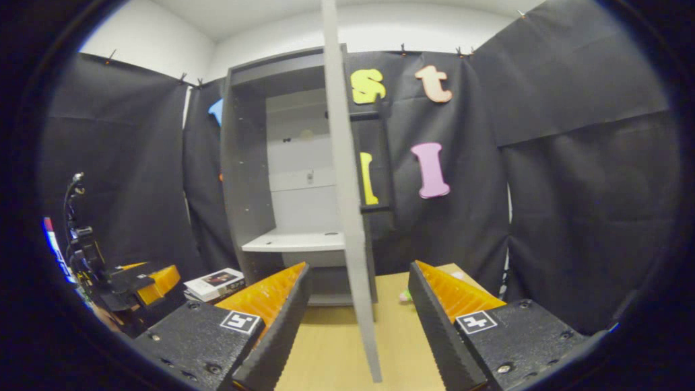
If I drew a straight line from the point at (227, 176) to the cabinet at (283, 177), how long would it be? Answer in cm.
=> approximately 28.1cm
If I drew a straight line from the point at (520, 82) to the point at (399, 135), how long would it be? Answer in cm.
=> approximately 69.8cm
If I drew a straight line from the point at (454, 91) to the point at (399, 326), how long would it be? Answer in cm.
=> approximately 124.9cm
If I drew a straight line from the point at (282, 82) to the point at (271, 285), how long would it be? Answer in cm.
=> approximately 72.9cm
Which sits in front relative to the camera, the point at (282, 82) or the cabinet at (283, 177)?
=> the point at (282, 82)
